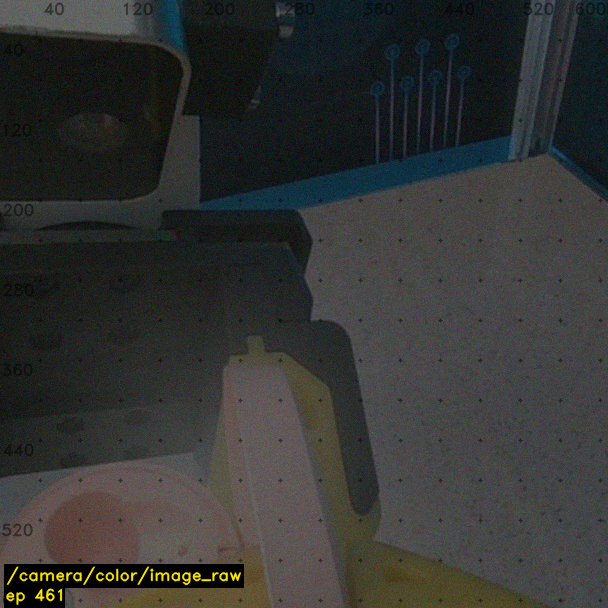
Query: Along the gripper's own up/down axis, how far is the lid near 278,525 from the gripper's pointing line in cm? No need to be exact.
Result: Approximately 2 cm up.
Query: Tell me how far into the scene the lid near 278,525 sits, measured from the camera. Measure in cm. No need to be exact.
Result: Maybe 8 cm.
